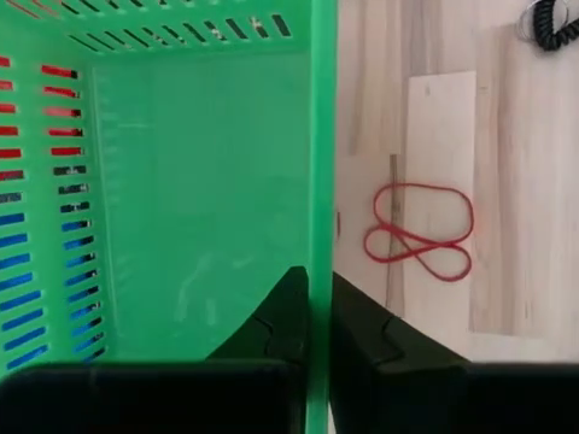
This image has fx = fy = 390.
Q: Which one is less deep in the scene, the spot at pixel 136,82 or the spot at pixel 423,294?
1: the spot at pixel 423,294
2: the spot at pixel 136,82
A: 2
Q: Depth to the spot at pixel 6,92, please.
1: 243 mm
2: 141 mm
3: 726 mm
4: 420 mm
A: 2
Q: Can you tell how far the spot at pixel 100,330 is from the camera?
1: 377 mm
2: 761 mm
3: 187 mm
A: 3
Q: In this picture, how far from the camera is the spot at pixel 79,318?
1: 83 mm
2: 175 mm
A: 2
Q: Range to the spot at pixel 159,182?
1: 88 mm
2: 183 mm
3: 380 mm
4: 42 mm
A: 2
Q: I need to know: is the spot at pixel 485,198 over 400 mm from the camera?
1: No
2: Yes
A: 1
